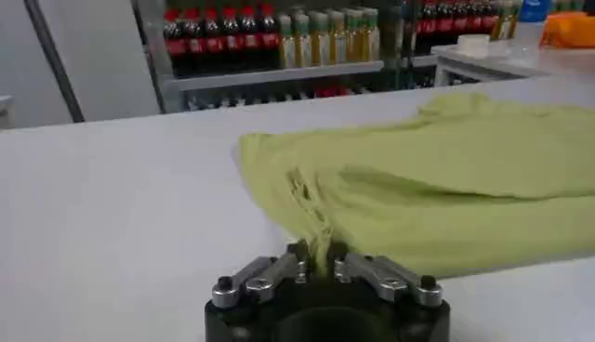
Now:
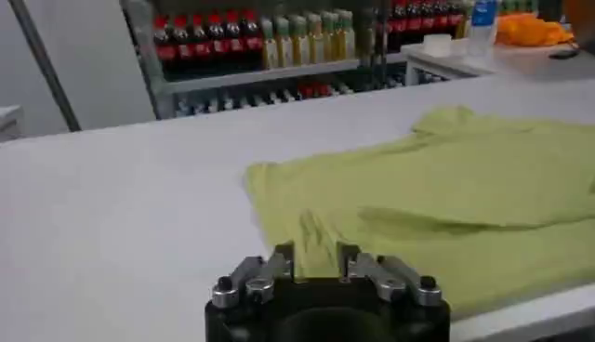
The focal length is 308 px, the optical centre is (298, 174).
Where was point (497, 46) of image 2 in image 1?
[544, 48]
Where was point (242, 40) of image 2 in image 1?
[257, 36]
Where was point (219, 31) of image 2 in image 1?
[234, 25]
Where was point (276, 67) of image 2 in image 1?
[293, 67]
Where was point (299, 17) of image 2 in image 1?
[320, 13]
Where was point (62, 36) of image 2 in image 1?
[73, 30]
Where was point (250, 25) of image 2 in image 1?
[267, 20]
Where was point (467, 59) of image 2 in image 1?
[509, 59]
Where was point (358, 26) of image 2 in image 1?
[383, 26]
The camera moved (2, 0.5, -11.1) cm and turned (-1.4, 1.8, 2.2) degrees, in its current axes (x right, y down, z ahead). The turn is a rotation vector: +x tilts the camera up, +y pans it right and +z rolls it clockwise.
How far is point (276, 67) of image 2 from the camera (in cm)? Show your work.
In image 1: (293, 67)
Lens distortion: small
Without the rotation = (293, 67) rotated by (1.4, -1.8, -2.2) degrees = (279, 59)
Disparity in y = 59 − 67 = -8 px, too small to triangulate
Estimated depth ≈ 137.3 cm
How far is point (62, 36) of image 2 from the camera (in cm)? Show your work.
In image 1: (73, 30)
Lens distortion: small
Without the rotation = (73, 30) rotated by (1.4, -1.8, -2.2) degrees = (49, 26)
Disparity in x = 49 − 62 = -13 px
Pixels from centre = 49 − 298 = -249 px
Depth = (focal length × move right − pixels from centre × move ahead) / disparity = (308 × 2 − (-249) × (-11.1)) / (-13) = (616 − 2763.9) / (-13) = -2147.9 / (-13) = 165.2 cm
